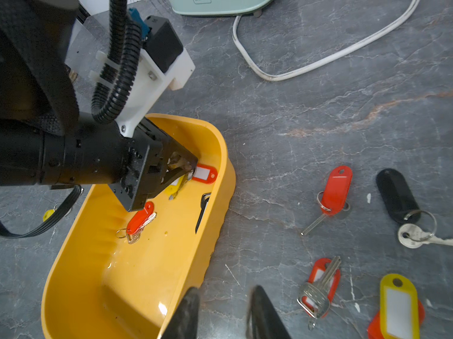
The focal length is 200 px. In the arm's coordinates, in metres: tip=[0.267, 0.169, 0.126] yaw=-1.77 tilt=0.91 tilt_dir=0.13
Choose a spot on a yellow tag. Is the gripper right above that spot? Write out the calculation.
Yellow tag: pixel (400, 308)
Spot straight below the gripper: (272, 276)
Offset right in the image ~ 0.096 m
Offset up in the image ~ -0.018 m
Image right, in the arm's axes = (cos(yaw), sin(yaw)) = (cos(-1.77), sin(-1.77)) = (-0.198, -0.980)
Image up, in the arm's axes = (-sin(yaw), cos(yaw)) = (0.980, -0.198)
Move = offset right * image right + offset up * image up = 0.096 * (-0.198, -0.980) + (-0.018) * (0.980, -0.198) = (-0.037, -0.091) m
New position = tip + move = (0.267, 0.169) + (-0.037, -0.091) = (0.230, 0.078) m
Distance to move = sqrt((-0.037)**2 + (-0.091)**2) = 0.098 m
Lined up (within 0.02 m)? 0.098 >= 0.02, so no
